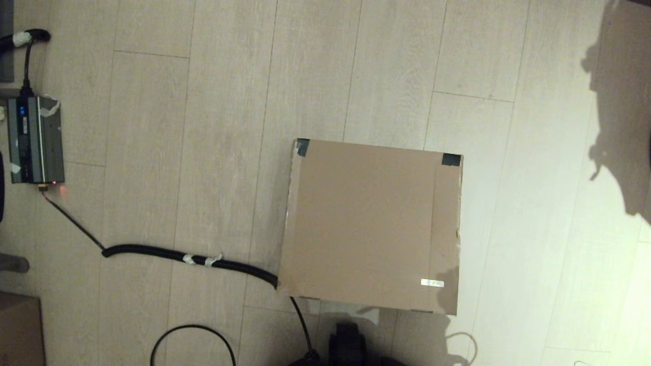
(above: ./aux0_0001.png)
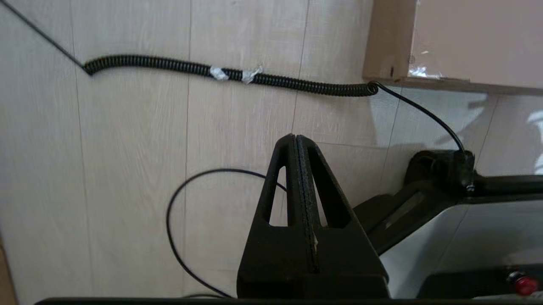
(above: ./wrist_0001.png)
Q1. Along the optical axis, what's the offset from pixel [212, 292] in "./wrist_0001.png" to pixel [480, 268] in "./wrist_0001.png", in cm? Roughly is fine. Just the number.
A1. -30

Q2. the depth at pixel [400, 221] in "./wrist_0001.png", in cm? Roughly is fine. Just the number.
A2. 36

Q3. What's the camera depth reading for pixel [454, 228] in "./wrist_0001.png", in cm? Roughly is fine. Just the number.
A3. 33

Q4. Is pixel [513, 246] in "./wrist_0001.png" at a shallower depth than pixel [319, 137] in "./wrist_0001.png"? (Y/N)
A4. Y

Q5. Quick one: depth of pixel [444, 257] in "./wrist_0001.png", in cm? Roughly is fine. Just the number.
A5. 34

